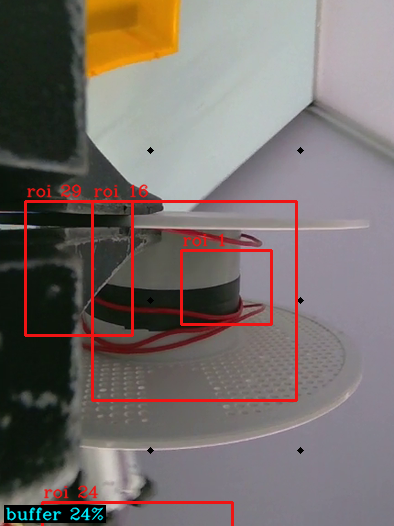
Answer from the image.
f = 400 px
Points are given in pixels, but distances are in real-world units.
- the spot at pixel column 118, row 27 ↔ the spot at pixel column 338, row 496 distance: 793 mm
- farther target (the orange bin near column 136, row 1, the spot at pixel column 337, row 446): the spot at pixel column 337, row 446
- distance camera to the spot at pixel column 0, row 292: 31 mm
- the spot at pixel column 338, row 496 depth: 684 mm
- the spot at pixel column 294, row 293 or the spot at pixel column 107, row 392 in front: the spot at pixel column 107, row 392
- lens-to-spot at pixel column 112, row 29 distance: 477 mm
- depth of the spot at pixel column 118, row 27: 481 mm
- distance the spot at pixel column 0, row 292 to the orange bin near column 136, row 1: 558 mm
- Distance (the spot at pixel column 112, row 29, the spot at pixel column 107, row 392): 485 mm
